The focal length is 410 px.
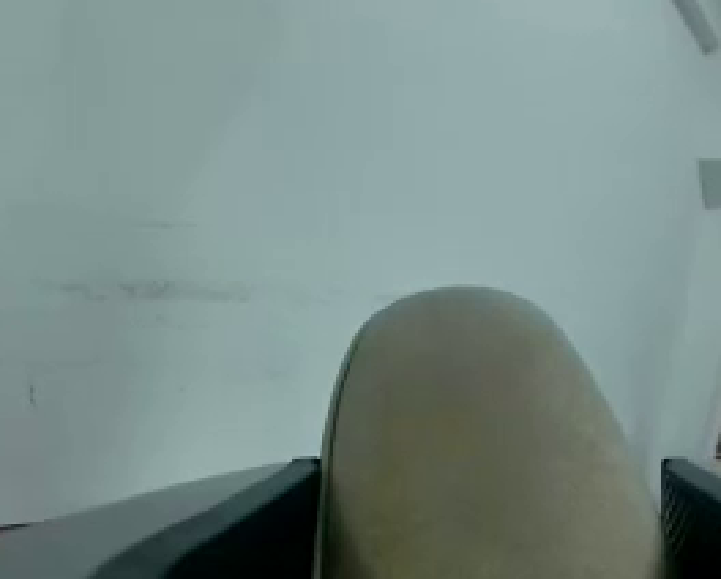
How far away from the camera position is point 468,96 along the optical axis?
59.2 cm

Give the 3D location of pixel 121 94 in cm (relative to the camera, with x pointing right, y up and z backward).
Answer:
(-24.7, 18.7, -38.7)

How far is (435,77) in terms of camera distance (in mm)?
557

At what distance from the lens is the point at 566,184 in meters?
0.745

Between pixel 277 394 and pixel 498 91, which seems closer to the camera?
pixel 277 394

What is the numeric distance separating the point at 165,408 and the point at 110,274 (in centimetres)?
15.3

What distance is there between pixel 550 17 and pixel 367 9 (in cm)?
42.1

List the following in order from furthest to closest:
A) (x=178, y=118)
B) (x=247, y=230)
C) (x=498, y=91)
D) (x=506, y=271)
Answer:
(x=506, y=271), (x=498, y=91), (x=247, y=230), (x=178, y=118)

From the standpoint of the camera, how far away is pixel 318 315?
1.743 ft

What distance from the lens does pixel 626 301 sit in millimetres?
958

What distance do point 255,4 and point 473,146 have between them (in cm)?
36.9

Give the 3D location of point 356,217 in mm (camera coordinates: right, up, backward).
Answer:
(-7, 93, -536)

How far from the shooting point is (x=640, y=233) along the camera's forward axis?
0.953 meters

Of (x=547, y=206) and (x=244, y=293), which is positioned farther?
(x=547, y=206)

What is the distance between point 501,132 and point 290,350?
1.567ft

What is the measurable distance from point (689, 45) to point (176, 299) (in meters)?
1.673

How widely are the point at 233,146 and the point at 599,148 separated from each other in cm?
77.0

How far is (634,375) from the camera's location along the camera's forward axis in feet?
3.476

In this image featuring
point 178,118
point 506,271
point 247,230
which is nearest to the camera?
point 178,118

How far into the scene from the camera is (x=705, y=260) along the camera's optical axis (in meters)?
1.212

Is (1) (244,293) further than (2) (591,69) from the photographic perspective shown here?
No

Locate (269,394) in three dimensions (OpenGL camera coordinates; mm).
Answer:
(-114, -127, -514)

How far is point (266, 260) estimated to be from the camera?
0.490 m
